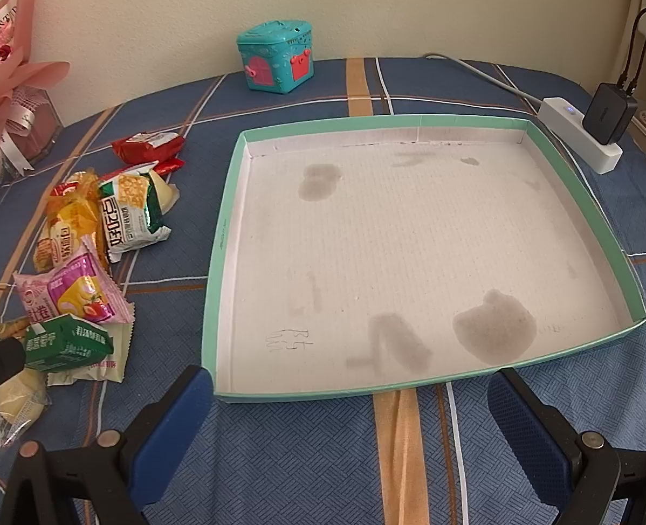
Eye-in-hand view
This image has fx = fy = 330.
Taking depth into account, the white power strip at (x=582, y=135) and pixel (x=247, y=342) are 0.399m apart.
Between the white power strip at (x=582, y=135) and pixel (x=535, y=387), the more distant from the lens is the white power strip at (x=582, y=135).
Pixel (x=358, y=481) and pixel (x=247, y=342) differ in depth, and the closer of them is pixel (x=358, y=481).
